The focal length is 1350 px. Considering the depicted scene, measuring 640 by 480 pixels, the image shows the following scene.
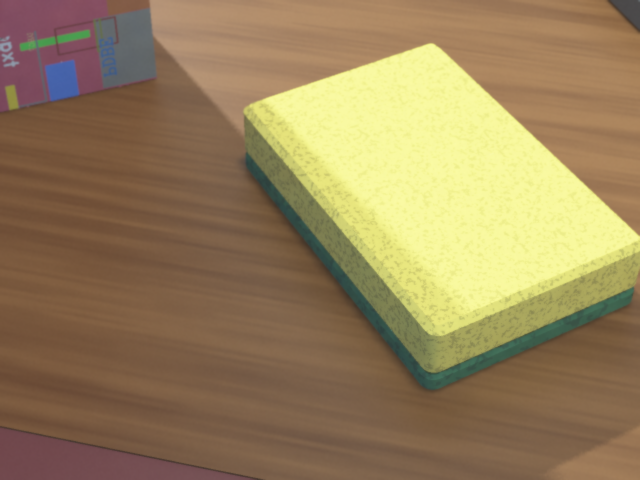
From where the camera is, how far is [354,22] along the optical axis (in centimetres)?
48.6

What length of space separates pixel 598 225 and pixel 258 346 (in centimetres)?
10.0

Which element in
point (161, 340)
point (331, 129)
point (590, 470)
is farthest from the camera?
point (331, 129)

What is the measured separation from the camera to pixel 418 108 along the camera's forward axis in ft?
1.347

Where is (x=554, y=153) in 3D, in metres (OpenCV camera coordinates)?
(0.075, -0.028, 0.433)

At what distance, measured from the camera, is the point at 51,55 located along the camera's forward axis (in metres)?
0.438

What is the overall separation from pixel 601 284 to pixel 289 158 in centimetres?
9.6

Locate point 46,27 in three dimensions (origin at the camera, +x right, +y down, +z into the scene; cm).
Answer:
(-8.7, -6.8, 43.1)

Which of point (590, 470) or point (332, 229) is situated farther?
point (332, 229)

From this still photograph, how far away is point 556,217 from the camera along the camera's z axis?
37.5 centimetres

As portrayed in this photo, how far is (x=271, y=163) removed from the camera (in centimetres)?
40.5

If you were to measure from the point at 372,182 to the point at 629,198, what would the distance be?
8.7 cm

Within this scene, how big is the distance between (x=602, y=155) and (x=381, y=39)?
9.3 centimetres

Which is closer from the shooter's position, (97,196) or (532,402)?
(532,402)

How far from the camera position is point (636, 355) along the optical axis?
1.217ft

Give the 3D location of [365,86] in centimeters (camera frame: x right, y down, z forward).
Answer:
(1.4, -4.8, 41.8)

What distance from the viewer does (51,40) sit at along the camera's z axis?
1.426 ft

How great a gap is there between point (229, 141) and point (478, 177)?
0.091 meters

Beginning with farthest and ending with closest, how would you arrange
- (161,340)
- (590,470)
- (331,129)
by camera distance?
(331,129), (161,340), (590,470)

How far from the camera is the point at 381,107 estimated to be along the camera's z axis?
1.347 feet

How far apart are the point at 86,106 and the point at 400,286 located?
148 millimetres

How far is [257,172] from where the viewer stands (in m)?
0.418
